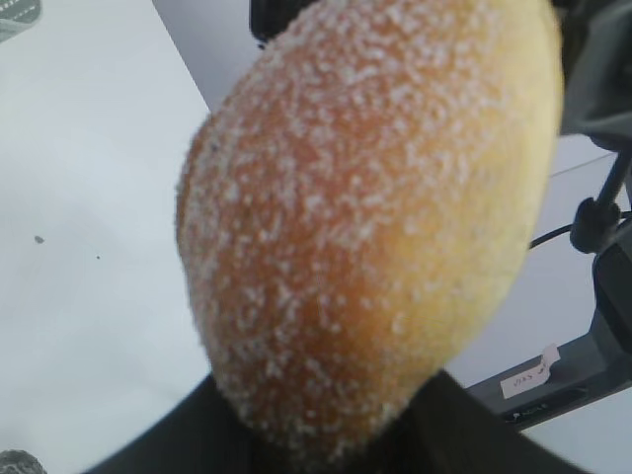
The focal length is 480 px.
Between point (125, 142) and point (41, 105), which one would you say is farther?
point (125, 142)

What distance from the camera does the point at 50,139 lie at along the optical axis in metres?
0.434

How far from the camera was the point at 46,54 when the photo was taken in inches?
18.47

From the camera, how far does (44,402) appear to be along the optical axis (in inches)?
13.40

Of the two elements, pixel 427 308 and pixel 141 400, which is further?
pixel 141 400

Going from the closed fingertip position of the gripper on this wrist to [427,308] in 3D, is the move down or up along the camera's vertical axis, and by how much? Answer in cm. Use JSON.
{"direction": "up", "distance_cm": 1.9}

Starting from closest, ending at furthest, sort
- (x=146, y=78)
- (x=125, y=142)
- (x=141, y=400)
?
(x=141, y=400), (x=125, y=142), (x=146, y=78)

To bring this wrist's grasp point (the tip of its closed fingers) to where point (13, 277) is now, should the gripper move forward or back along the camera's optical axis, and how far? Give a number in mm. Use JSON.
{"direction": "forward", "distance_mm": 233}

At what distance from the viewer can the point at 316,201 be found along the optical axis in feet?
0.222

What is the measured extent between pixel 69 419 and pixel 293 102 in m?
0.368

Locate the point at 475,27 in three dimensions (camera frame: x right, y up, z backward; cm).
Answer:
(2.2, 2.7, -6.9)

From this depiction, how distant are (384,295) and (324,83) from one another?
3.2cm

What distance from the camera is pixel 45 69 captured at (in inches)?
18.13

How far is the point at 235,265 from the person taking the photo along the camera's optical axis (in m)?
0.071

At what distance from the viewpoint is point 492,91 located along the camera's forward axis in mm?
68

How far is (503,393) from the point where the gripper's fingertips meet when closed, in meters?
0.398

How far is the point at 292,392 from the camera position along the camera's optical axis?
70 mm

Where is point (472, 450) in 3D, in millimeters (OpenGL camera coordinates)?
(21, -31, -66)

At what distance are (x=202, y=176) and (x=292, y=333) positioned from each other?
2.8 centimetres

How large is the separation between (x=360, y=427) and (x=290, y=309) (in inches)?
0.84

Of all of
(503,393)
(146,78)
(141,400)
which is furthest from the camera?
(146,78)

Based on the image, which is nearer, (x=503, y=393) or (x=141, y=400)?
(x=141, y=400)

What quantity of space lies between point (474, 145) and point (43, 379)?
372mm

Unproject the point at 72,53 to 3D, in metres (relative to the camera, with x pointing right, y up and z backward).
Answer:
(-0.251, 0.172, -0.504)

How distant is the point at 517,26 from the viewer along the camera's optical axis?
69 millimetres

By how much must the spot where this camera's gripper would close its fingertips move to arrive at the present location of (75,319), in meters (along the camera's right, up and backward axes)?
(-0.193, -0.046, -0.268)
